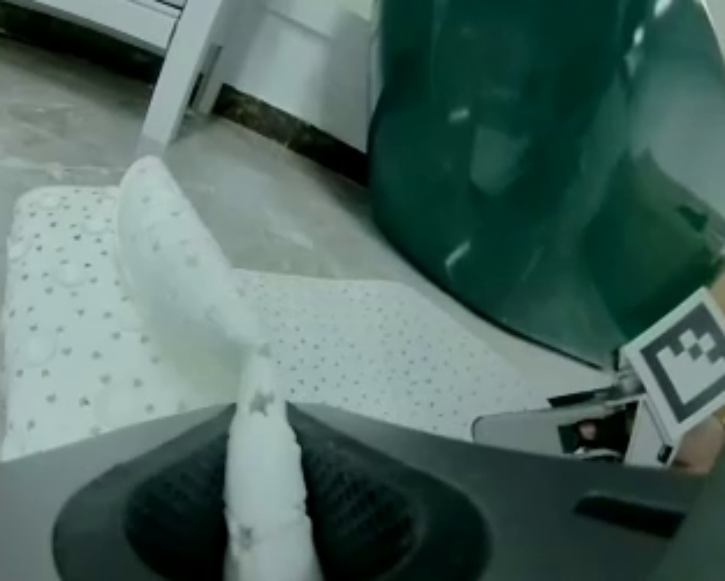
In this image, the depth of the spot at (487, 21) is roughly 403 mm.
The distance between the lens and the spot at (422, 376) is 352 mm.
Along the camera's viewing axis, the spot at (246, 28) is 745 mm out.
The camera's distance to the spot at (232, 135) comes out to 756 mm.
The spot at (54, 172) lies at roughly 259 mm from the camera.
Measured point to point, the spot at (54, 172) and the spot at (374, 100) are 563 mm apart.
The spot at (554, 376) appears at a camera distance of 657 mm.
The spot at (374, 100) is at a depth of 623 mm.
